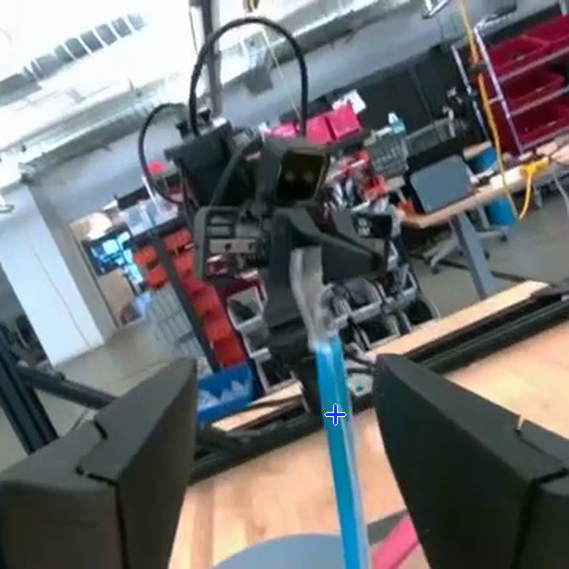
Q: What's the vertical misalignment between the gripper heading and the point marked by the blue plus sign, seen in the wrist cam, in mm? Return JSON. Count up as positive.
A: {"up_mm": -11}
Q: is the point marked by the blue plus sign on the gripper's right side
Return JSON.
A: {"estimate": true}
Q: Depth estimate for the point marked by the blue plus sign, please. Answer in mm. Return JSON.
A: {"estimate_mm": 114}
